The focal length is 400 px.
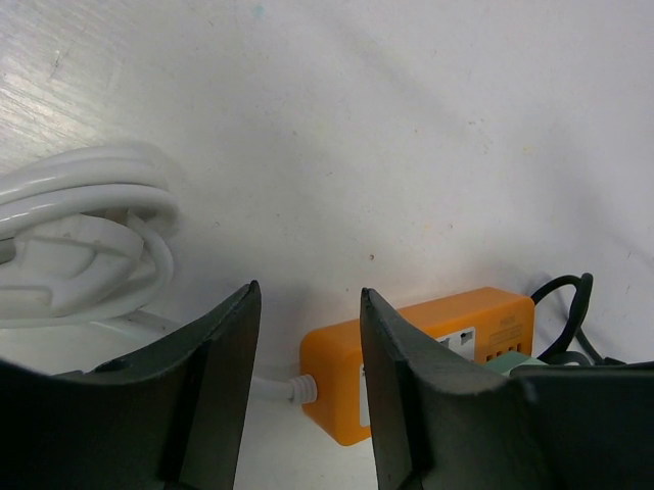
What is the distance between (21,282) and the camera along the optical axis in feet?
0.36

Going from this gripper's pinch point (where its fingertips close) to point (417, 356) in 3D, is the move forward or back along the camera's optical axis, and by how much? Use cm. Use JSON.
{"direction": "back", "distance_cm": 6.6}

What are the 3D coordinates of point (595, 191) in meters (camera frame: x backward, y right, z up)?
(-0.347, 0.237, 0.049)

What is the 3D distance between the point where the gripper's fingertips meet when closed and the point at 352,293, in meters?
0.07

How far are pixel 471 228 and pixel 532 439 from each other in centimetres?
24.6

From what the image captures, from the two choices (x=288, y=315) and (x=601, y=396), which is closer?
(x=601, y=396)

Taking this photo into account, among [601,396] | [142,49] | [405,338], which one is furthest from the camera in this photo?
[142,49]

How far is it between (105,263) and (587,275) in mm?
297

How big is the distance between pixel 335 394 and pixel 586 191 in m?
0.29

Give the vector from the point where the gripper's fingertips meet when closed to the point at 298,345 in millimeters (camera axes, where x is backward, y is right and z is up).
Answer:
(-53, -8, -32)

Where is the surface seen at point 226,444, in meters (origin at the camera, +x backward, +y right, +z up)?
(-0.101, -0.025, -0.050)

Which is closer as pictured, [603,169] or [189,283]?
[189,283]

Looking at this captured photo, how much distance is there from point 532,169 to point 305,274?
0.20 m

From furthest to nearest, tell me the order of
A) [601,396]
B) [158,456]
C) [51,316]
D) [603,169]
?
[603,169]
[51,316]
[158,456]
[601,396]

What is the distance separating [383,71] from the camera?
21.0 cm

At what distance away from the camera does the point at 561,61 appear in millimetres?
296

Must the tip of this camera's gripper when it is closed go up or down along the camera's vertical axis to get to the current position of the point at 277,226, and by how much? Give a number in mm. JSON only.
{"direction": "up", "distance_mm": 28}

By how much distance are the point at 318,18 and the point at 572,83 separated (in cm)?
23.1

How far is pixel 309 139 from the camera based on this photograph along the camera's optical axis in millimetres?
192

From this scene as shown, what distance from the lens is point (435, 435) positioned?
0.178 ft

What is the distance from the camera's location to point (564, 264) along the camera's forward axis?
334 millimetres

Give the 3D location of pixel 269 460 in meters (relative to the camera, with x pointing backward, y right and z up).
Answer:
(-0.202, -0.029, -0.108)

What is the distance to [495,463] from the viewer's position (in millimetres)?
40

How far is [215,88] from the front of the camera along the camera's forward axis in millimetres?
165

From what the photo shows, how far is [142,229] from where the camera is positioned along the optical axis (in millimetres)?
140

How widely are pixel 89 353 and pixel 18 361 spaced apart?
0.071 feet

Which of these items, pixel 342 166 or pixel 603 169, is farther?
pixel 603 169
